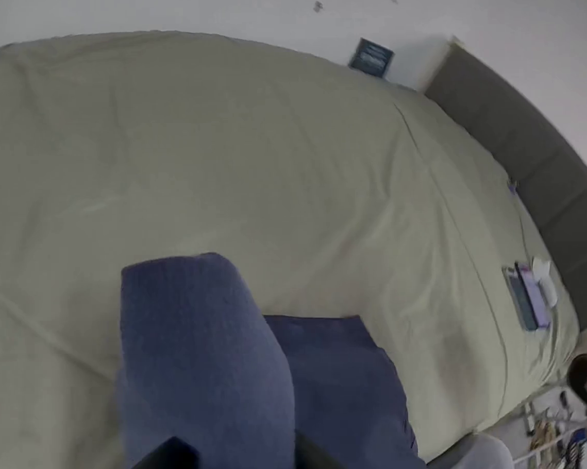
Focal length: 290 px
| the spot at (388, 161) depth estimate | 561 mm |
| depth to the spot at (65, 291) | 207 mm |
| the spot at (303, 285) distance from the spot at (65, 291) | 239 mm |
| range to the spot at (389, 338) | 309 mm |
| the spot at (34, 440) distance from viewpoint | 121 mm |
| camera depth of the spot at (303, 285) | 306 mm |
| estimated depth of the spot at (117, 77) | 470 mm |
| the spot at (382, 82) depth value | 1011 mm |
